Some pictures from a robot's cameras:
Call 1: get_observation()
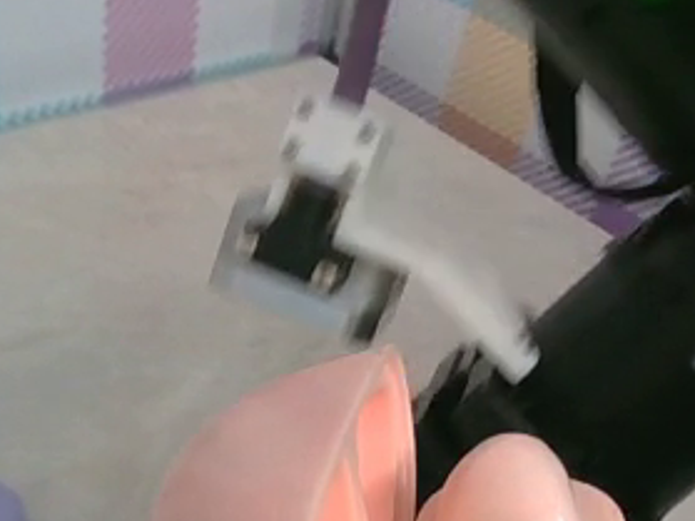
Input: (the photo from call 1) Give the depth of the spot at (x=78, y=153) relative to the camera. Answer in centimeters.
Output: 69.8
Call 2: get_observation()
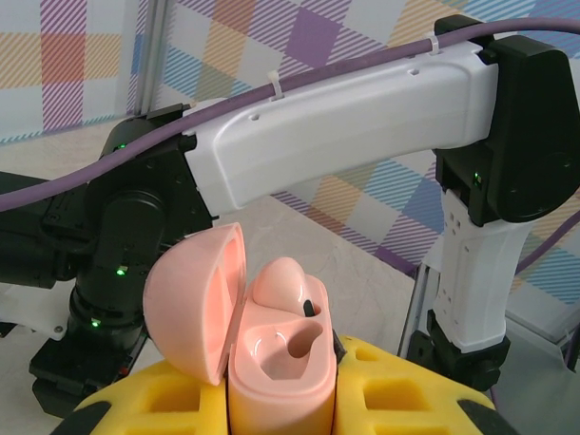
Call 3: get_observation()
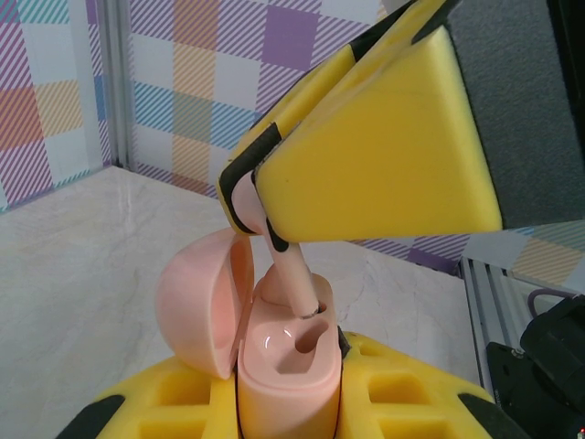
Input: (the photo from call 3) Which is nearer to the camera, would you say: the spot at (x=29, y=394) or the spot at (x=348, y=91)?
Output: spot at (x=348, y=91)
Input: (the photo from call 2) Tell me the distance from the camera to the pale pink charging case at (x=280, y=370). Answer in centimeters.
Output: 7.6
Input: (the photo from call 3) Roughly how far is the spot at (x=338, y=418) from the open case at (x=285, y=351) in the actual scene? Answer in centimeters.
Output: 1.6
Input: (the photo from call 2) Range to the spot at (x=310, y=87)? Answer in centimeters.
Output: 21.5
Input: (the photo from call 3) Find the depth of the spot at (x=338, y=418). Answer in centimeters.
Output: 6.3
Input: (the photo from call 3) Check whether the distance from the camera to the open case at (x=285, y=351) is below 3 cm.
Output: No.
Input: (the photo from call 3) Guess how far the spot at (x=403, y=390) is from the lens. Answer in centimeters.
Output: 6.6
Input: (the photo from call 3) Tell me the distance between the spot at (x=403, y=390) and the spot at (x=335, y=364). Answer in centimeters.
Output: 1.4
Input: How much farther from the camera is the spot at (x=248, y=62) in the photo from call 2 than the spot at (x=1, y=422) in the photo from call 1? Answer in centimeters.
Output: 28.3
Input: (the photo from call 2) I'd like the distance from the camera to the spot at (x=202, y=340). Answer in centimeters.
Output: 6.7
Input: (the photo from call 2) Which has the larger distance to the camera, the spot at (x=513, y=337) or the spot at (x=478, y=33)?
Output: spot at (x=513, y=337)
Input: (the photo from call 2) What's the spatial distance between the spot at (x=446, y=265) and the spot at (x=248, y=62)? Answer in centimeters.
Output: 59.7
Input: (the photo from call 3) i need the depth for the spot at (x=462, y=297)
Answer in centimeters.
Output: 55.8
